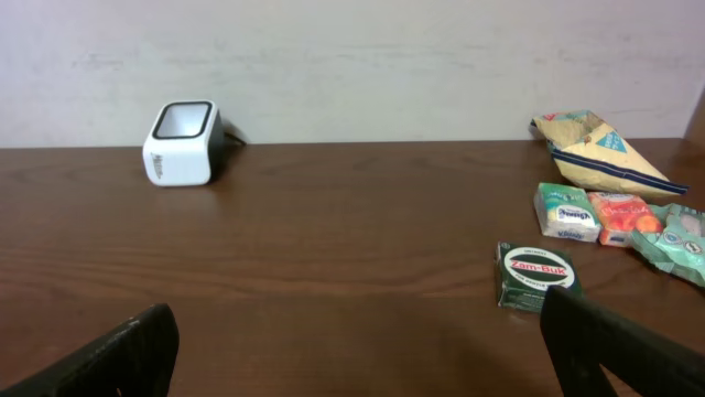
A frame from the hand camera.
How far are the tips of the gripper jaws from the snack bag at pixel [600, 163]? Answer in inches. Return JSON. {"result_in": 16.8}
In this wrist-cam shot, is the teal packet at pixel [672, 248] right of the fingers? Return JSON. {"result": true}
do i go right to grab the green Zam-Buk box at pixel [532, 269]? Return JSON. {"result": true}
